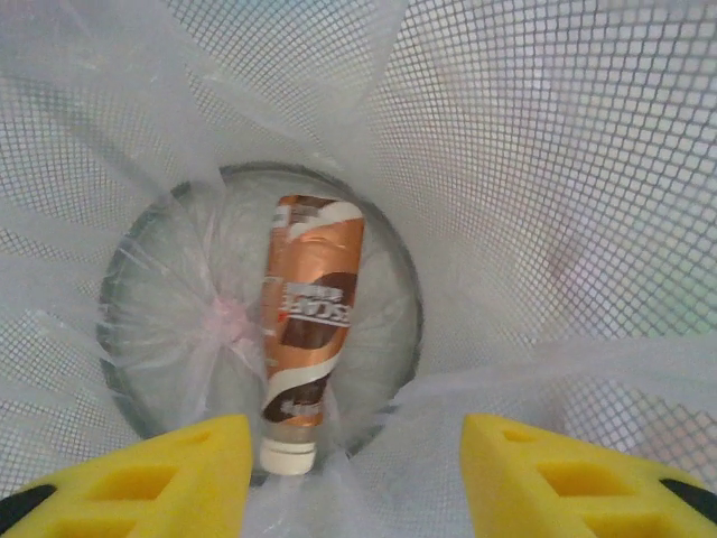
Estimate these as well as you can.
What is the Euclidean distance between the point at x=346, y=47 and the point at x=324, y=181? Give it in cm. Digits only. Answer: 15.0
20 centimetres: is the point at x=319, y=151 farther than that from the camera? Yes or no? Answer: Yes
Which of the point at x=238, y=80 and the point at x=324, y=181 is the camera farther from? Answer: point at x=324, y=181
Can you measure the point at x=319, y=151 to the point at x=310, y=269? Give it in cm. Digits only. Answer: 7.0
the depth at the point at x=322, y=114? Give it in cm. Digits only. Answer: 21.4
What's the distance to the point at x=53, y=249 from the camera position? Give it in cm. Digits only. Answer: 21.9
How far off is the point at x=310, y=269 from whoever took this picture? Give it in cm. Digits only. Answer: 26.0
